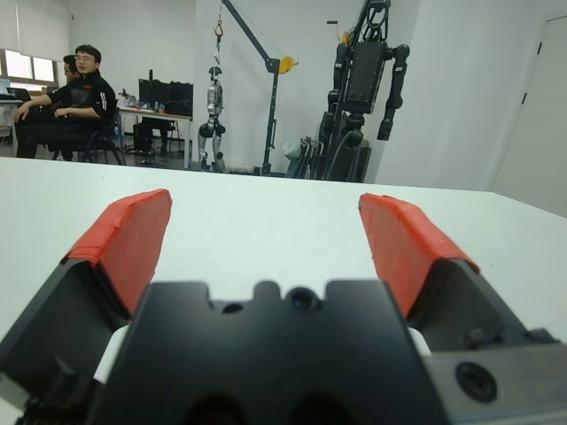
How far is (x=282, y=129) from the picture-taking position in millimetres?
2975

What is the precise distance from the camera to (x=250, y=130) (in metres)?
2.931

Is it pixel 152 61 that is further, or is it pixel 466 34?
pixel 152 61

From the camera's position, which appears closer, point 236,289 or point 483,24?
point 236,289

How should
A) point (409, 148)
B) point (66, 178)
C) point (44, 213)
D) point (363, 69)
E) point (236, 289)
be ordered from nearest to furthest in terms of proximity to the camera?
point (236, 289) → point (44, 213) → point (66, 178) → point (363, 69) → point (409, 148)

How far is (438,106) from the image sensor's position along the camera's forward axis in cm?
192.0

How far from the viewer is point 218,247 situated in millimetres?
312

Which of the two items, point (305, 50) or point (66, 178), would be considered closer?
point (66, 178)

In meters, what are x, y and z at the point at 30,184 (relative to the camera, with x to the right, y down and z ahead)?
(-0.390, -0.064, 0.434)

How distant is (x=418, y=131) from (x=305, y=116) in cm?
126.3

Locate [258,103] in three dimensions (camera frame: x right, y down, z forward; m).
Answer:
(-0.089, -1.277, 2.832)

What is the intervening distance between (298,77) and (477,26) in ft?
5.039

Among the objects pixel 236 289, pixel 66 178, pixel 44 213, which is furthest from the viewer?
pixel 66 178

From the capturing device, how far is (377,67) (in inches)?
59.26

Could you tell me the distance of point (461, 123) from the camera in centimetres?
192.5

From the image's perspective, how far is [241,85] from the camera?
277.1 centimetres

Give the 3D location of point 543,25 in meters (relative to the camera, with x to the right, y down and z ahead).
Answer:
(1.852, -1.325, 1.637)

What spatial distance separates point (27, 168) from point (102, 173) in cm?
13.5

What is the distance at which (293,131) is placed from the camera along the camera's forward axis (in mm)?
2973

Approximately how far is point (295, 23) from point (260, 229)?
302.2cm

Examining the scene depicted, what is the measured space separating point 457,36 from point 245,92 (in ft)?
6.020

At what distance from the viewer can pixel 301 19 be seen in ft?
8.594

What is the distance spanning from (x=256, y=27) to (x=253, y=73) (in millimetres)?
431
